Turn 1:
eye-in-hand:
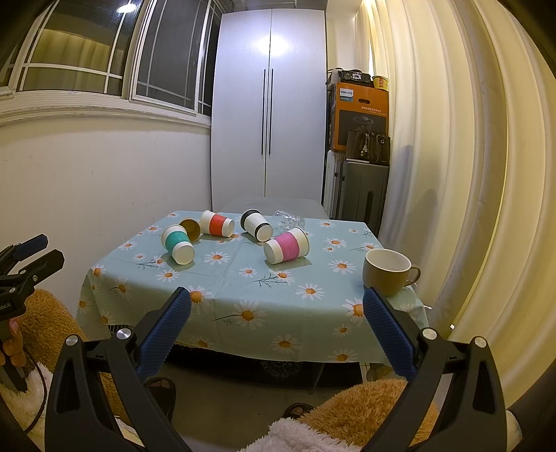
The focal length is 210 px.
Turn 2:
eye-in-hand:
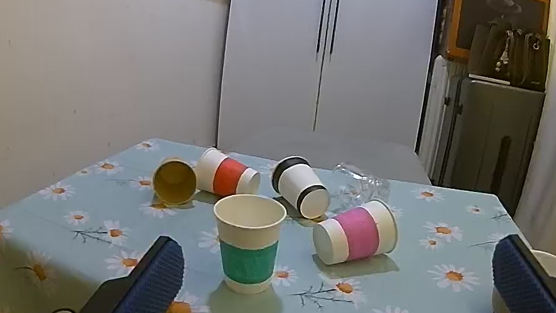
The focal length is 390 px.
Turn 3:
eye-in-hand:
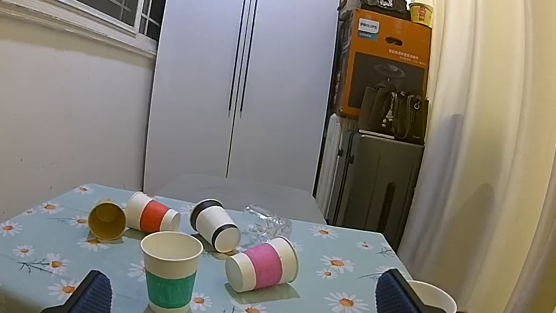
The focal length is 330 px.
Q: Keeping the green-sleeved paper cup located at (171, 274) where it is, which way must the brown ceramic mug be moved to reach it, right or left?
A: Left
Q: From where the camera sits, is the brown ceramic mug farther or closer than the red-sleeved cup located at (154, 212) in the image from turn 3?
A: Closer
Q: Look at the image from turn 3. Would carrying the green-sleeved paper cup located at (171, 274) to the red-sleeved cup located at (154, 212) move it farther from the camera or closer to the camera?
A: Farther
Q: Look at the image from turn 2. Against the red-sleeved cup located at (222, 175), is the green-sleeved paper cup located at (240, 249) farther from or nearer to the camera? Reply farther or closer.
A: Closer
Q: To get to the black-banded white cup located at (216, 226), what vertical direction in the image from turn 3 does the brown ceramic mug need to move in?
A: Up
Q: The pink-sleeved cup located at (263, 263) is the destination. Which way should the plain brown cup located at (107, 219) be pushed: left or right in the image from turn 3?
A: Right
